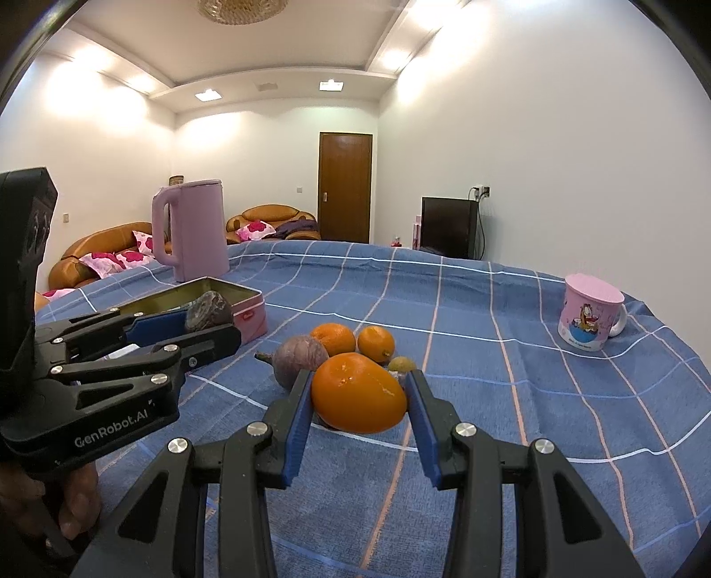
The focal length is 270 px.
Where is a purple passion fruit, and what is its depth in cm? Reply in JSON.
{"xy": [297, 360], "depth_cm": 19.7}
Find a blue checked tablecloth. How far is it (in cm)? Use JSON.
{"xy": [489, 400], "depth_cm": 20.4}
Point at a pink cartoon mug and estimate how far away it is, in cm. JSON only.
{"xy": [589, 313], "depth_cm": 26.2}
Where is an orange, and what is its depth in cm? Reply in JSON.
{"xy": [357, 393], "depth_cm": 10.0}
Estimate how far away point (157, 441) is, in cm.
14.1
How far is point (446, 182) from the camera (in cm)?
200.4
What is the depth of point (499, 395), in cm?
20.8
